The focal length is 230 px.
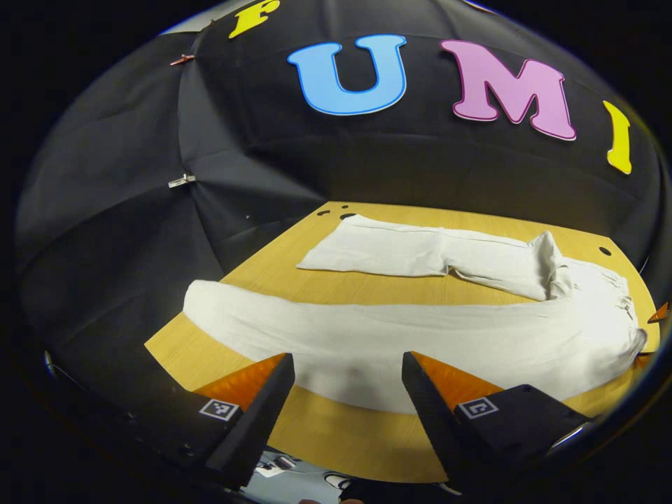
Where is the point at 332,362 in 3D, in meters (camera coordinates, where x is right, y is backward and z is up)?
(-0.005, -0.235, -0.148)

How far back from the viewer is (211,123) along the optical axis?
1.974 ft

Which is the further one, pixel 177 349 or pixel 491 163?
pixel 491 163

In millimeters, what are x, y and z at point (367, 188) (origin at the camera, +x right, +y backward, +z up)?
(100, -683, 230)

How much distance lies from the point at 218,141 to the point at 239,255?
513 millimetres

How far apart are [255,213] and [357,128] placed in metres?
0.508

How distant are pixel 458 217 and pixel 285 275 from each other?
0.513 m

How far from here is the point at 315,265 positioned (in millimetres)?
452

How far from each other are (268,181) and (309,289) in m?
0.558

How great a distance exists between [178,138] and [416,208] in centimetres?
90.1

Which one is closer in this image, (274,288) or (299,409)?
(299,409)

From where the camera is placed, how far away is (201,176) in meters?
0.675

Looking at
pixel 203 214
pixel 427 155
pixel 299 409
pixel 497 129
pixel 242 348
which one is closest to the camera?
pixel 299 409

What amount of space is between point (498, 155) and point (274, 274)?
2.099 feet

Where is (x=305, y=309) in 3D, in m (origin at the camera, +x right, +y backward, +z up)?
(-0.045, -0.316, -0.096)

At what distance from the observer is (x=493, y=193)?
0.498 m

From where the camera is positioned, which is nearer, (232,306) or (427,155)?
(232,306)

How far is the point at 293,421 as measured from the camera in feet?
0.563

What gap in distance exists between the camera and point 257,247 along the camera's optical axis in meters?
0.852

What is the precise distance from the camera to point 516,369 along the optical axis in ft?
0.542

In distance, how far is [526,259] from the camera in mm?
354

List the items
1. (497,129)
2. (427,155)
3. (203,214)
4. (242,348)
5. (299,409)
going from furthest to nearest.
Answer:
1. (203,214)
2. (427,155)
3. (497,129)
4. (242,348)
5. (299,409)

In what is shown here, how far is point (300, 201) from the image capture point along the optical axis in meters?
0.811
